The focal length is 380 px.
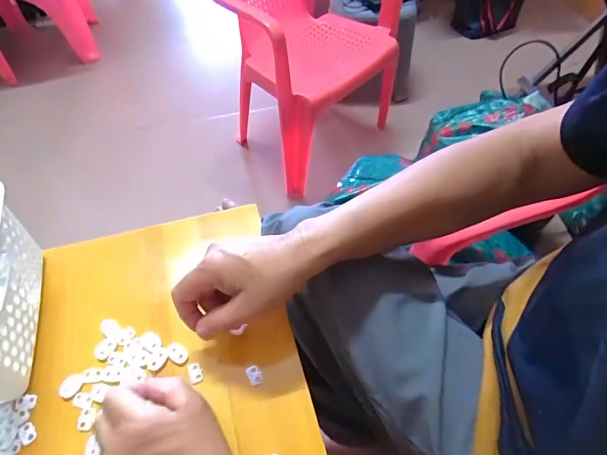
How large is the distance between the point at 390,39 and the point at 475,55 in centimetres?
76.5

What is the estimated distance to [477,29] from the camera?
5.142 feet

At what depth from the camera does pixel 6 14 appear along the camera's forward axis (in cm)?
156.8

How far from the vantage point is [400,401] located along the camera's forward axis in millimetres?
360

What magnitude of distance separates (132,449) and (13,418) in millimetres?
170

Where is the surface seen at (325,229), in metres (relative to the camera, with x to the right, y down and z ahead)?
(0.019, 0.002, 0.338)

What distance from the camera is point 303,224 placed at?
35.4 cm

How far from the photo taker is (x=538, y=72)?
1310mm

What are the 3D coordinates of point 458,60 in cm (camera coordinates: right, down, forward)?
(63.4, -69.0, 162.1)

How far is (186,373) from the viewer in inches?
14.79

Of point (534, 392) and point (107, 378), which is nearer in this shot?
point (534, 392)

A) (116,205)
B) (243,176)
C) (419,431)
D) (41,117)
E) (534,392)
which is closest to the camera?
(534,392)

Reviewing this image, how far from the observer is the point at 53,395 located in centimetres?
36.0

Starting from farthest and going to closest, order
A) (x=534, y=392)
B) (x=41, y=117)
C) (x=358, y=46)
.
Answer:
1. (x=41, y=117)
2. (x=358, y=46)
3. (x=534, y=392)

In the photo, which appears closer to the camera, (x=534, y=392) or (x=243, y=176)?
(x=534, y=392)

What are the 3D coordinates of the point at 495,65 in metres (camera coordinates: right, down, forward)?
(0.783, -0.665, 1.616)

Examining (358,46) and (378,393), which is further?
(358,46)

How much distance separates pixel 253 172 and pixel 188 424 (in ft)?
3.424

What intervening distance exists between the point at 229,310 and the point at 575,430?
0.878 ft

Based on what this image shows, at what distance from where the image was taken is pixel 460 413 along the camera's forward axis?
361 millimetres

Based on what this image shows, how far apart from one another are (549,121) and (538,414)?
0.799 ft

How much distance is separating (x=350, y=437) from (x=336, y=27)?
3.313ft

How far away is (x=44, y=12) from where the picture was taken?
4.604 ft
